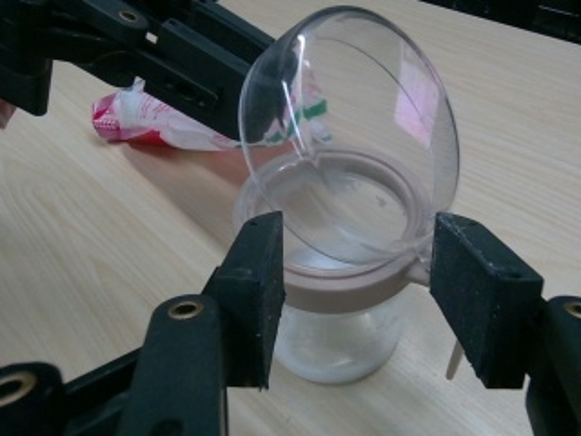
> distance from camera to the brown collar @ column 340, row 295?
Around 13.8 cm.
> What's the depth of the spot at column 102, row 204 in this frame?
Somewhere near 30.4 cm.
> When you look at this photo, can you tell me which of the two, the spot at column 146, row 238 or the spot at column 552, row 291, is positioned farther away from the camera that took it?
The spot at column 146, row 238 is farther.
